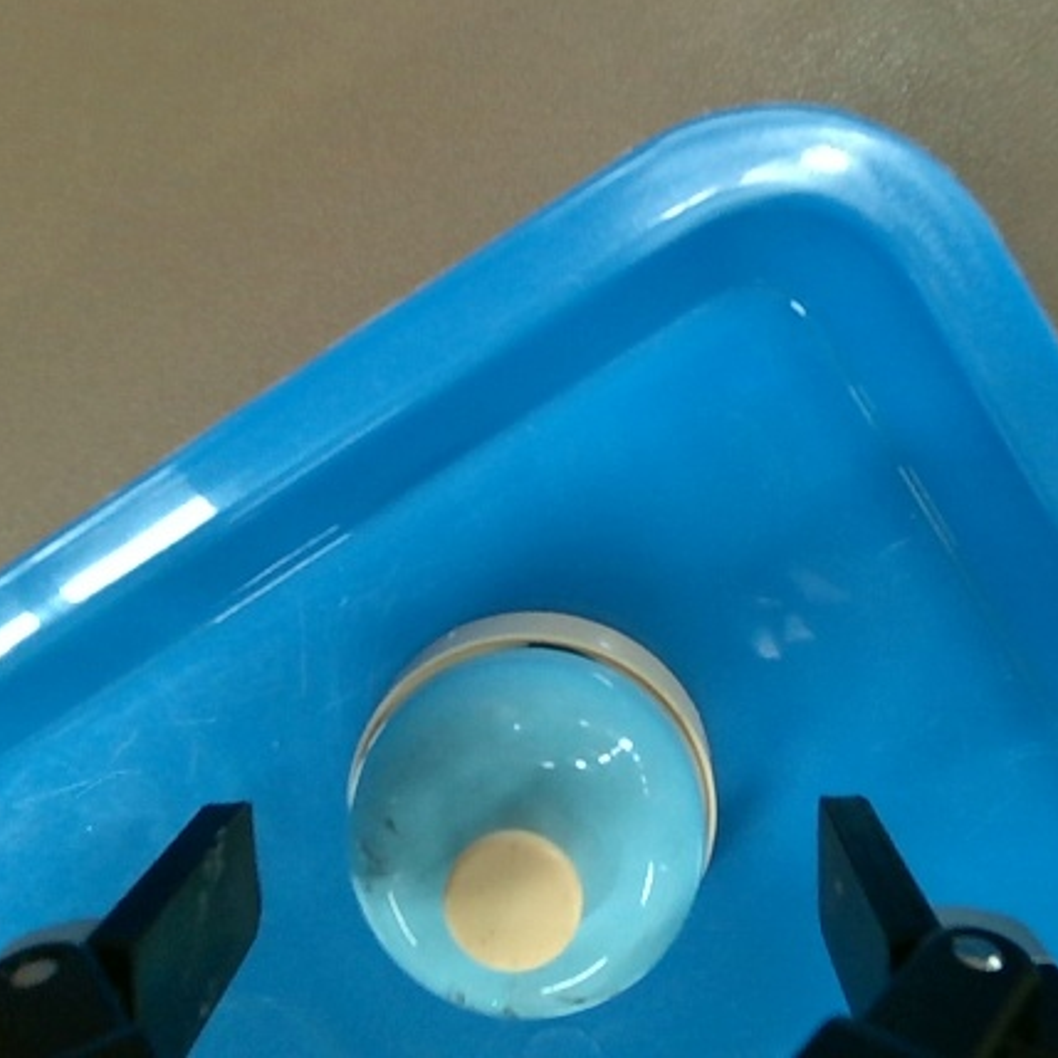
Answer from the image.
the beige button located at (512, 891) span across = 2 cm.
